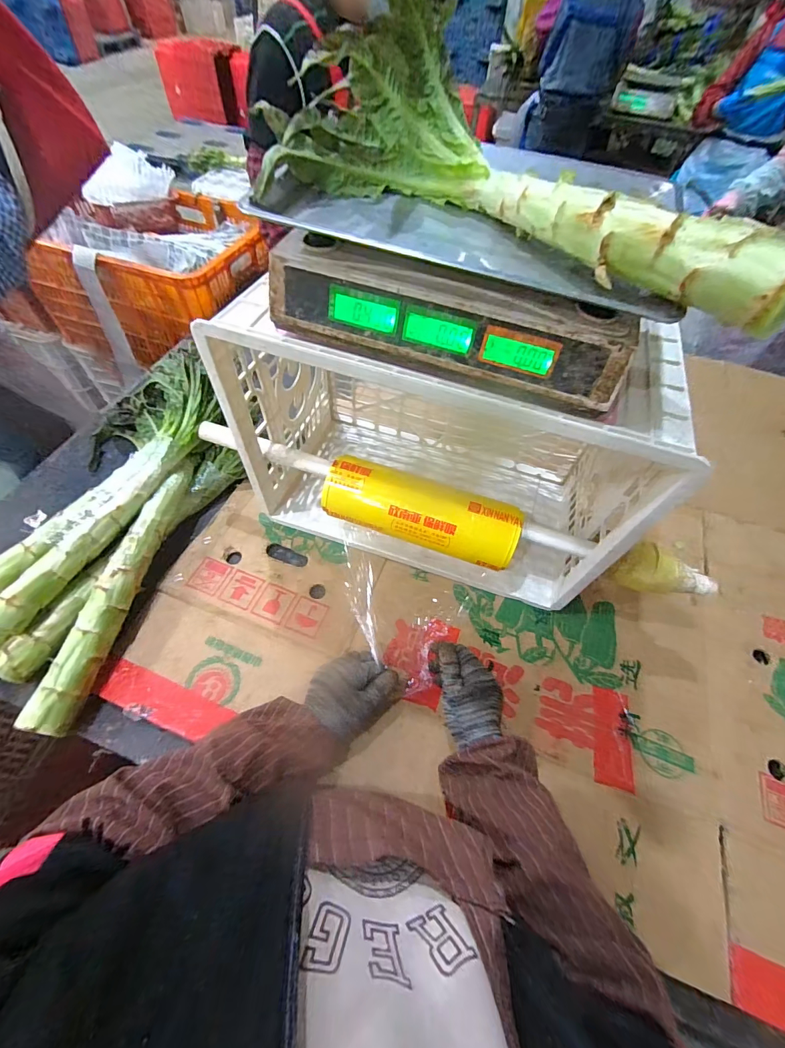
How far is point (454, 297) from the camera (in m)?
0.36
